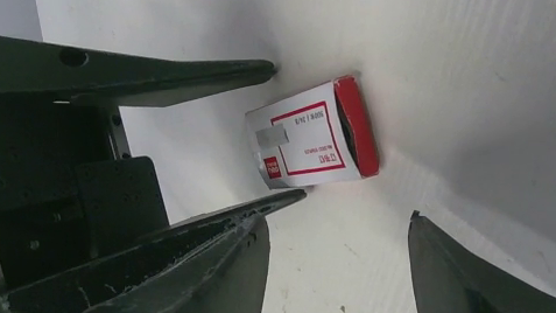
**Question:** Depth estimate for the box, please. (Unit: cm) A rough figure will do. Reply in plain English.
**Answer:** It's 18 cm away.

**Question:** how wide the box is in cm? A rough figure will do. Reply in plain English.
**Answer:** roughly 4 cm

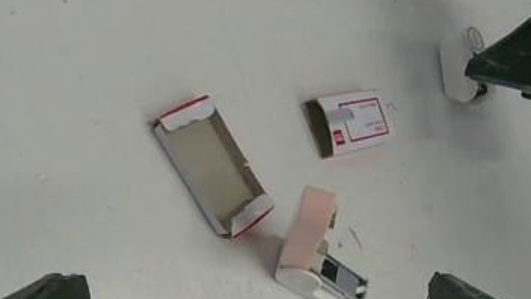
**Question:** Depth estimate for the staples, please. (Unit: cm) A rough figure will do. Reply in plain English.
**Answer:** It's 39 cm away.

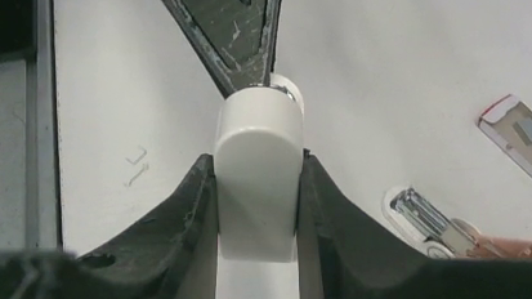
**Question:** Depth estimate for the stapler, please. (Unit: cm) A rough figure will do. Reply in plain English.
**Answer:** It's 12 cm away.

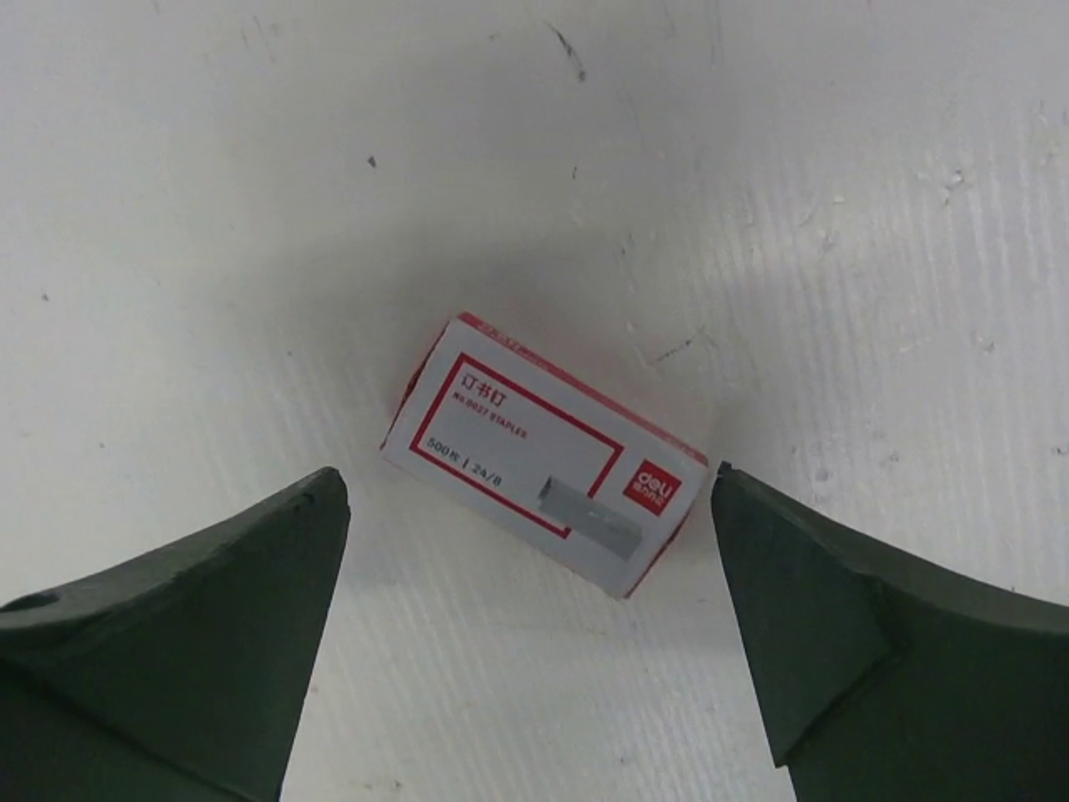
**Question:** Depth estimate for the closed red-and-white box, please. (Unit: cm) A rough figure will do. Reply in plain English.
**Answer:** It's 15 cm away.

